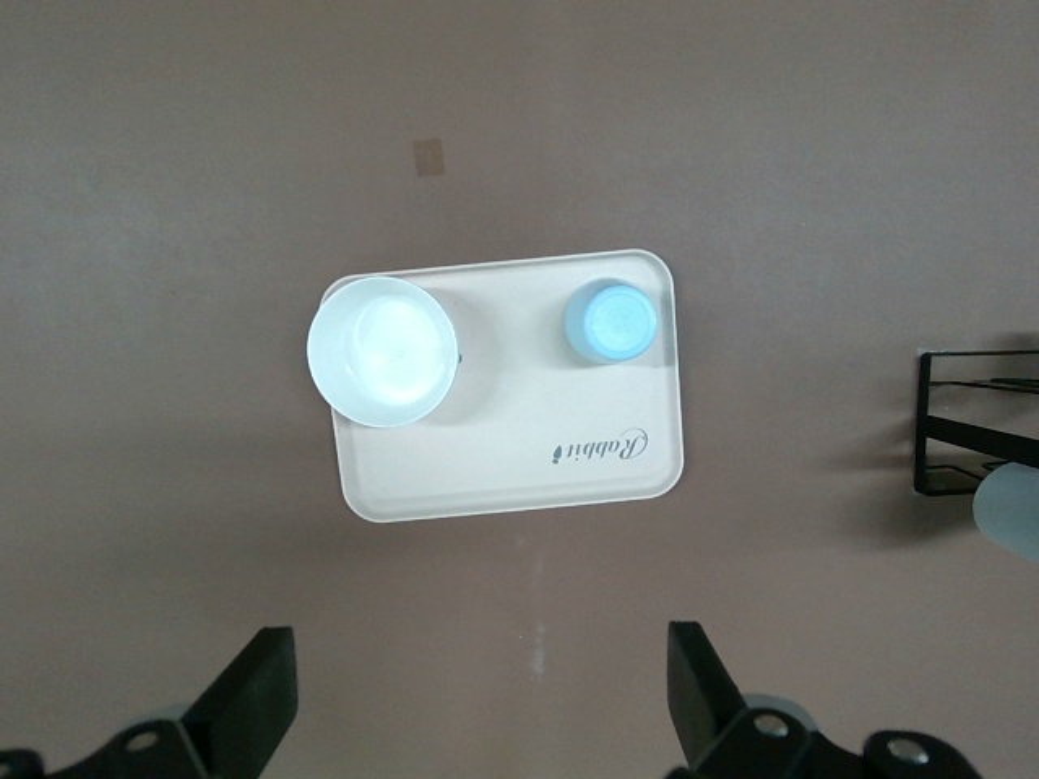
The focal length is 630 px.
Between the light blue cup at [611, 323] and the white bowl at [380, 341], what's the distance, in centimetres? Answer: 20.0 cm
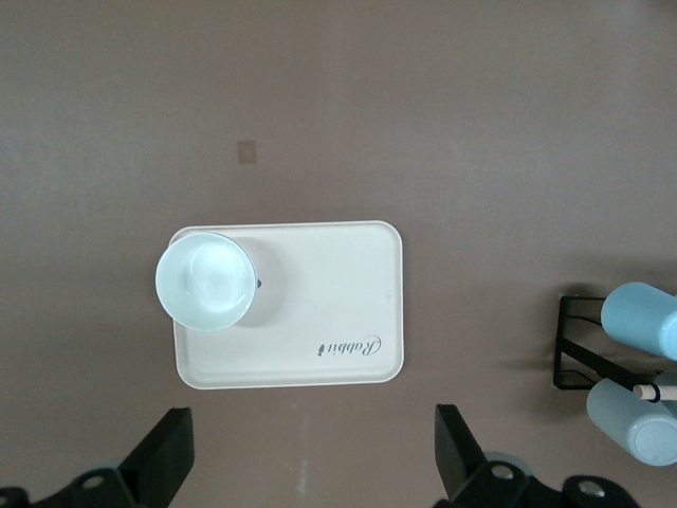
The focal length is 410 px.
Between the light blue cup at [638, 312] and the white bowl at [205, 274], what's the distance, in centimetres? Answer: 50.7 cm
